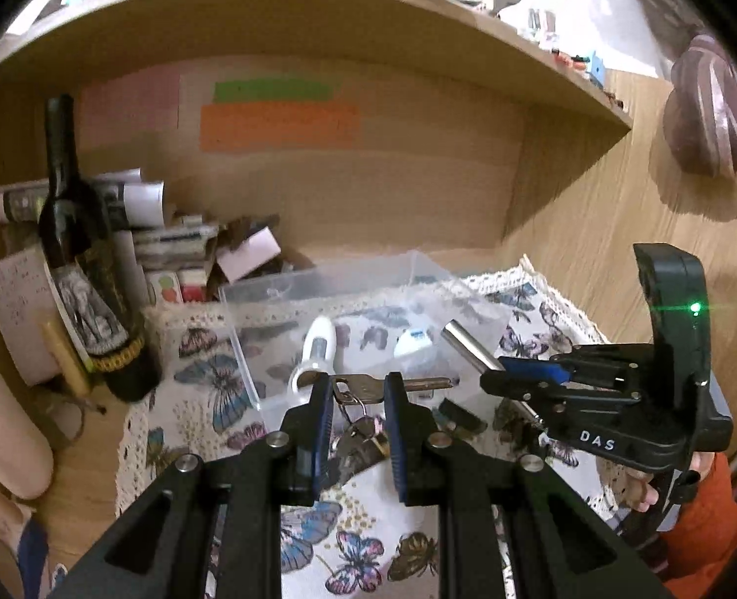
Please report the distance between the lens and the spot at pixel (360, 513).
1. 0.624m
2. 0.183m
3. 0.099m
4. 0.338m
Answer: 2.
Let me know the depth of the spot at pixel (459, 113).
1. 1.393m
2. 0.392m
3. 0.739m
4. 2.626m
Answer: 2.
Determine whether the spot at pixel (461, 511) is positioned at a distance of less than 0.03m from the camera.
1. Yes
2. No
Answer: 2.
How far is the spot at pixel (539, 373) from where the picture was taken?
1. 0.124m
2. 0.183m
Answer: 2.
